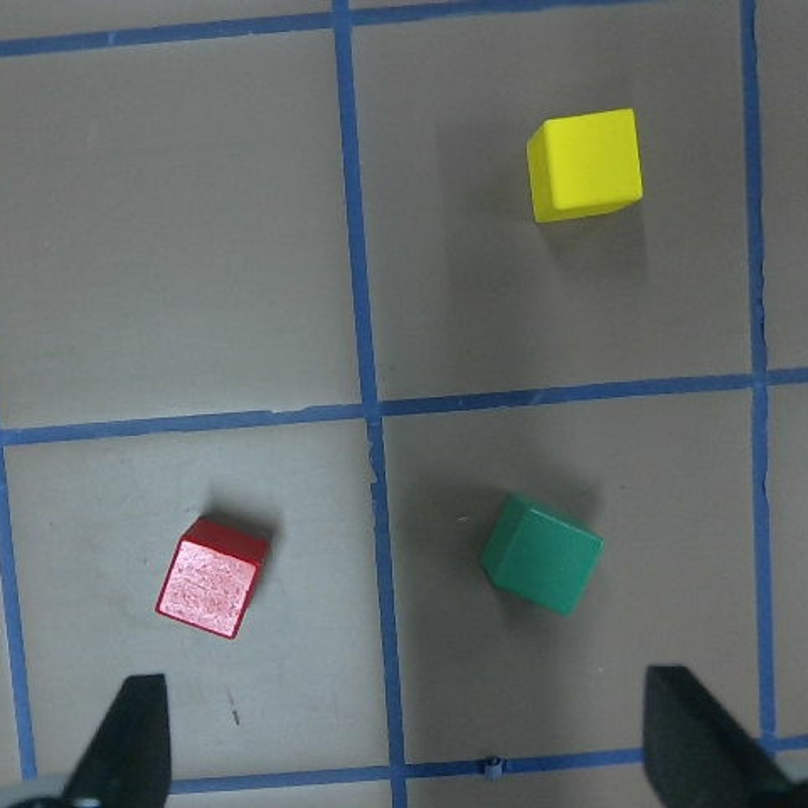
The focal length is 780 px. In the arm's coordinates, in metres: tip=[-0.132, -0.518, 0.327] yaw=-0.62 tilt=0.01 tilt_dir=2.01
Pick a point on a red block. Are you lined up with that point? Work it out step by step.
Red block: pixel (212, 576)
Going straight down, the gripper lands at: (364, 443)
Error right in the picture ~ -0.090 m
Error up in the picture ~ -0.069 m
Picture right, in the arm's axes = (cos(yaw), sin(yaw)) = (cos(-0.62), sin(-0.62)) = (0.814, -0.581)
Picture up, in the arm's axes = (-sin(yaw), cos(yaw)) = (0.581, 0.814)
Move = error right * picture right + error up * picture up = -0.090 * (0.814, -0.581) + (-0.069) * (0.581, 0.814) = (-0.113, -0.004) m
Goal = tip + move = (-0.132, -0.518) + (-0.113, -0.004) = (-0.245, -0.522) m
Length of the move = sqrt((-0.113)**2 + (-0.004)**2) = 0.113 m
Lined up (within 0.02 m)? 0.113 >= 0.02, so no
